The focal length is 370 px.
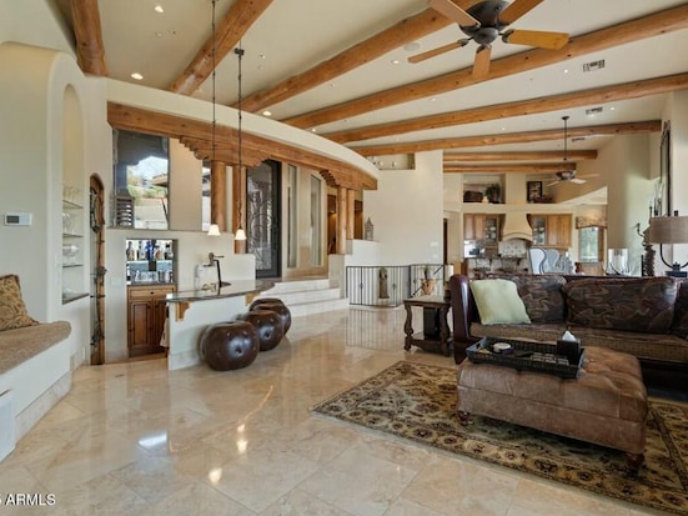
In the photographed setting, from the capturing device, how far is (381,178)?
398 inches

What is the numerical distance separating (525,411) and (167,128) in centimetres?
585

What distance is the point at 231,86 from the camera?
669cm

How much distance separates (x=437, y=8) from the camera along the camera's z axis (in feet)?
9.68

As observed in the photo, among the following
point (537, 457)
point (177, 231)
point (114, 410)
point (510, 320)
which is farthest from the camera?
point (177, 231)

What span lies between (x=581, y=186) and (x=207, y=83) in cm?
991

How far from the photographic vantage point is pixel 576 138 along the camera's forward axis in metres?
8.23

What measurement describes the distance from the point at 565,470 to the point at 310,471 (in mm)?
1439

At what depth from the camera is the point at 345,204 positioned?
8804 mm

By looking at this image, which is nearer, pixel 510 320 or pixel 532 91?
pixel 510 320

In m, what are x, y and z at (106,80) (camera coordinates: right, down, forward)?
(-3.20, -2.41, 5.25)

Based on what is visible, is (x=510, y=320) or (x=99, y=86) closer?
(x=510, y=320)

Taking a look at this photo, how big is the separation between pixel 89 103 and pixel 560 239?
12.3 metres

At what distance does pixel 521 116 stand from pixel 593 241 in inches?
271

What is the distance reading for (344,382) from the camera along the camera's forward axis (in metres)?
3.55

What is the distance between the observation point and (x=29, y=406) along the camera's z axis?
9.09 ft

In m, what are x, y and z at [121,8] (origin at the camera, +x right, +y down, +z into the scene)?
(-2.55, -2.88, 4.45)

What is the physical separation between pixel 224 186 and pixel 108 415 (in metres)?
4.17

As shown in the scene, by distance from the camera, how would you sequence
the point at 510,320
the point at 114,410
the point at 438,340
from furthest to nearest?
the point at 438,340, the point at 510,320, the point at 114,410

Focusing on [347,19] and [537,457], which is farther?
[347,19]

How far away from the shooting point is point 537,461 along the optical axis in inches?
84.4

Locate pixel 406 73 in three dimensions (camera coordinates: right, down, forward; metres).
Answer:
(0.99, -2.89, 5.77)

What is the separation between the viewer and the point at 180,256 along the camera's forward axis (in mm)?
5743
